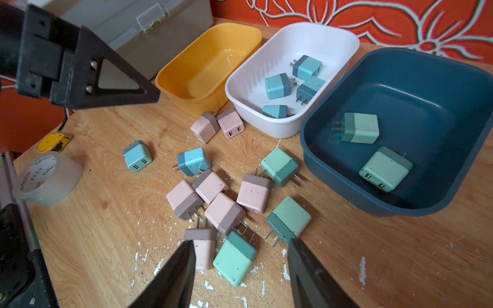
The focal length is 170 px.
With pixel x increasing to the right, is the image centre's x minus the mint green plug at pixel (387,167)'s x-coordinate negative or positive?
Negative
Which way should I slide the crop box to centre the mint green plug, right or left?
Right
